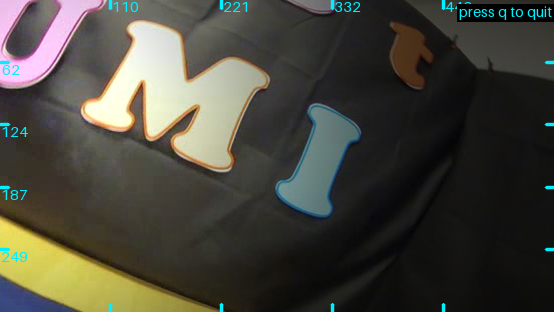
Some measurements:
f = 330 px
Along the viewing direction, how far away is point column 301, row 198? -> About 0.766m
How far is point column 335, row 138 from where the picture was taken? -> About 0.810m
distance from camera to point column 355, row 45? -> About 0.863m
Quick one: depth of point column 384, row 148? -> About 0.885m
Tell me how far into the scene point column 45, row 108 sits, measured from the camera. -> About 0.533m
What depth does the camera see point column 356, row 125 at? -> About 0.843m
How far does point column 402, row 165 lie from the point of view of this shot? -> About 0.905m
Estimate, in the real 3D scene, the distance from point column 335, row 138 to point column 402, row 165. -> About 0.254m
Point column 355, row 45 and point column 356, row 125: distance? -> About 0.267m
